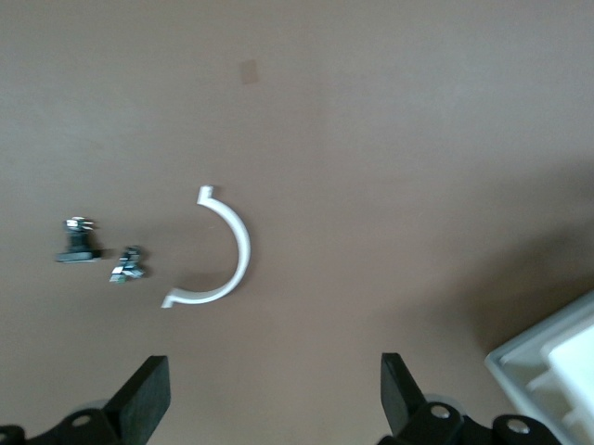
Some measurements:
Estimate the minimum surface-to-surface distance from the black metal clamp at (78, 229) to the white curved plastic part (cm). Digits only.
11.2

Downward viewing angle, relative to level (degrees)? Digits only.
79

